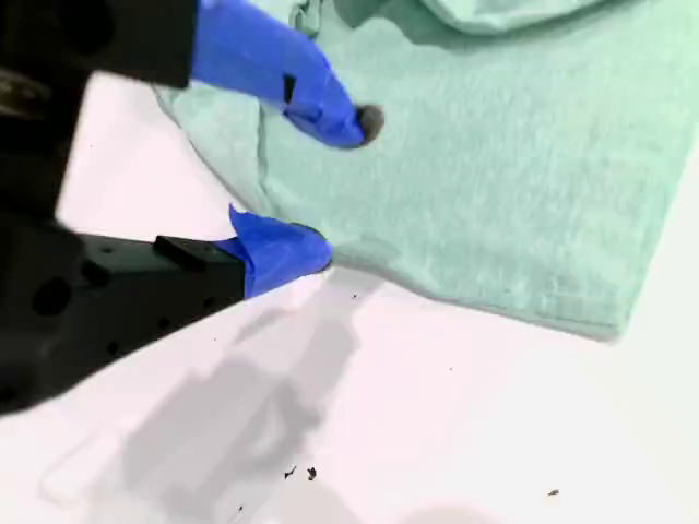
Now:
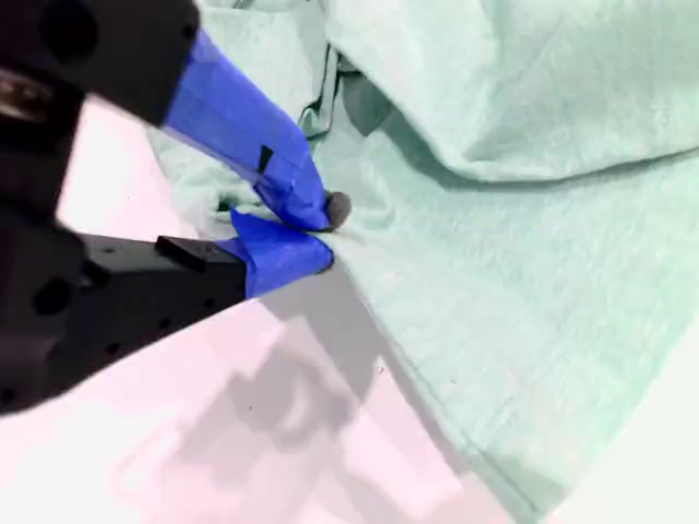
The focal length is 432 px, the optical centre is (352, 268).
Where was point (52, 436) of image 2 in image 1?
out of view
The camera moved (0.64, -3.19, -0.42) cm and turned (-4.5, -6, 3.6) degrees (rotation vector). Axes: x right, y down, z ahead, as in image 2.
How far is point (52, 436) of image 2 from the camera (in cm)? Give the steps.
Same point in image 1: out of view, so can't triangulate
Depth by eye ≈ 16.2 cm
